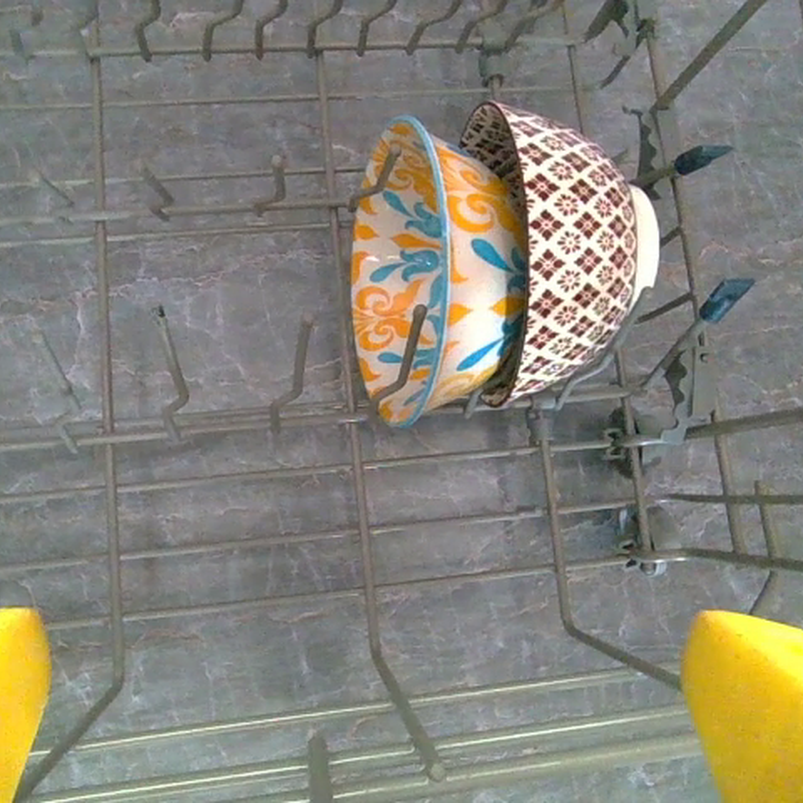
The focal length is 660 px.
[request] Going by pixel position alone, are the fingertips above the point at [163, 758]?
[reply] Yes.
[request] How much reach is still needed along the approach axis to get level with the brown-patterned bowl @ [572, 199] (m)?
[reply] 0.152 m or so.
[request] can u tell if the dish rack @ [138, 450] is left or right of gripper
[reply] Left, as far as I can tell.
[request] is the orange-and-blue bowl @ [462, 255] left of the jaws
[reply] No.
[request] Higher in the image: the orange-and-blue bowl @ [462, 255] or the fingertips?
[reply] In the image, the orange-and-blue bowl @ [462, 255] appears higher than the fingertips.
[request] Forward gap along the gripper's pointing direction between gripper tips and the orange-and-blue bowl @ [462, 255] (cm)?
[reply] Around 14.5 cm forward.
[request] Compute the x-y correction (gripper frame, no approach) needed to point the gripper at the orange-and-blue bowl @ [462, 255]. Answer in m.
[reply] The gripper should go 0.031 m right and 0.020 m up.
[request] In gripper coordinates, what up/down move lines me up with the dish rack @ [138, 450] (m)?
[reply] The TCP, moving up or down in the end effector's frame to center on the dish rack @ [138, 450], needs to go 0.092 m down.
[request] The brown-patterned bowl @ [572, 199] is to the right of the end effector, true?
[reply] Yes.
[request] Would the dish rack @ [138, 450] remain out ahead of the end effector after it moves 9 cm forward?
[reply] Yes.
